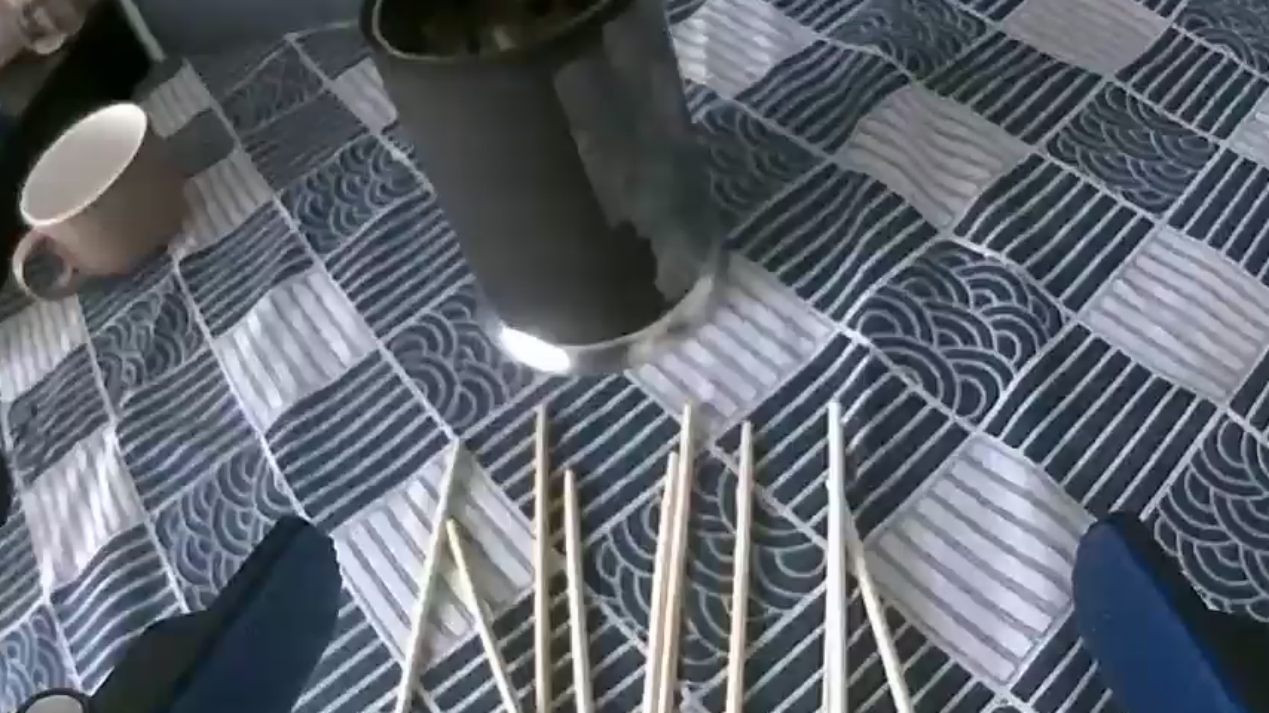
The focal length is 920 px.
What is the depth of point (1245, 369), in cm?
33.3
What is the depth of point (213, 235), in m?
0.49
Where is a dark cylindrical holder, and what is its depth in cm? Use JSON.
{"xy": [535, 134], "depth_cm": 29.6}
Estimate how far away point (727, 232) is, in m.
0.43
